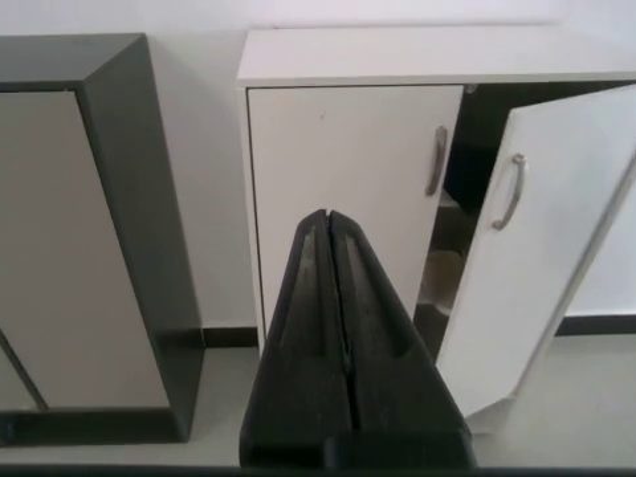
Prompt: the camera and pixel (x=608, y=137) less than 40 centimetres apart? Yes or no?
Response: No.

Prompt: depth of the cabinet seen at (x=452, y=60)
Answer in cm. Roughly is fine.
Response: 54

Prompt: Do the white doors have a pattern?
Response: No, they look plain and smooth, apart from a tiny dark mark near the top of the left one.

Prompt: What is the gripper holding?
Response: The gripper doesn't appear to be holding anything.

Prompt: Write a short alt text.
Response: A black robot gripper points toward a white cabinet with its right door ajar, with a grey cabinet to the left.

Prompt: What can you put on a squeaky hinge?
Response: A little oil

